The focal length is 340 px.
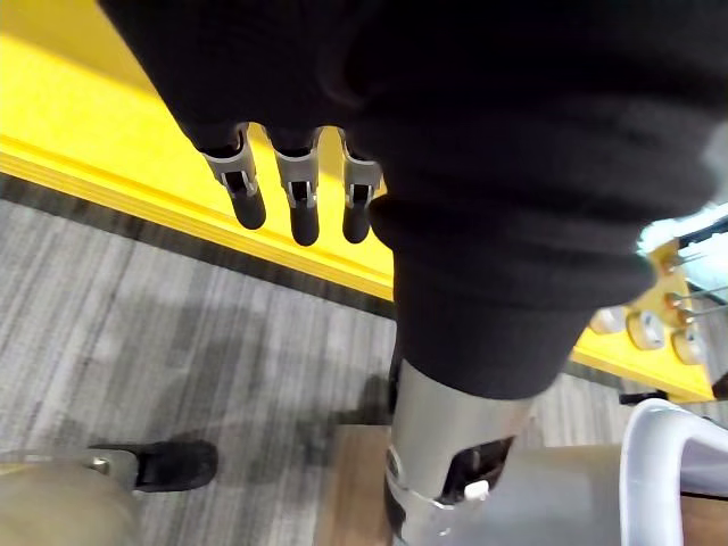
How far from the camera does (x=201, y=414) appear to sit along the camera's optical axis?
0.538 m

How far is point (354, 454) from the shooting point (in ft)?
2.024

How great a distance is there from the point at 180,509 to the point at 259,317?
0.979ft

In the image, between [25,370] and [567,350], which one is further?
[25,370]

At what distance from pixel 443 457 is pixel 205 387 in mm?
550

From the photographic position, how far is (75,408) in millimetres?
471

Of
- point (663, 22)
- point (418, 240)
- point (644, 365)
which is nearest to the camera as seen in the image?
point (663, 22)

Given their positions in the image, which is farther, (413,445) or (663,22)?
(413,445)

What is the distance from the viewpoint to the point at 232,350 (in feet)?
1.917

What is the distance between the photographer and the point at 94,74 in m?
0.414

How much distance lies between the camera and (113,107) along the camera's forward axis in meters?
0.411

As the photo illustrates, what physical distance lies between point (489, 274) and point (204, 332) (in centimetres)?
59.8

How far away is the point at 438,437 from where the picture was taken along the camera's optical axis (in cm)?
9.2

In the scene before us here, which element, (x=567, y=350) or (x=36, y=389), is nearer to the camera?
(x=567, y=350)

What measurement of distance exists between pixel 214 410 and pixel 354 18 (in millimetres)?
603

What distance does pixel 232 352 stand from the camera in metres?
0.584

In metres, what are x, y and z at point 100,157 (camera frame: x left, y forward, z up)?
(0.315, 0.401, 0.147)

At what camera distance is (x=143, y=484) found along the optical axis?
47.7 cm

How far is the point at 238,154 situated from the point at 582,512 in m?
0.337

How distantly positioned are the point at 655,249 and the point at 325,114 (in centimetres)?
116.4

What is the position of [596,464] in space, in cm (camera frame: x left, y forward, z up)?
(-17.4, 26.8, -14.1)

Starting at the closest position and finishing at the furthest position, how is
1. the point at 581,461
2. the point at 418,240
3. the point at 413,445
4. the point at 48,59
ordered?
the point at 418,240, the point at 413,445, the point at 581,461, the point at 48,59

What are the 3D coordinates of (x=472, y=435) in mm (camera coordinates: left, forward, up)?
(-26, 88, -39)
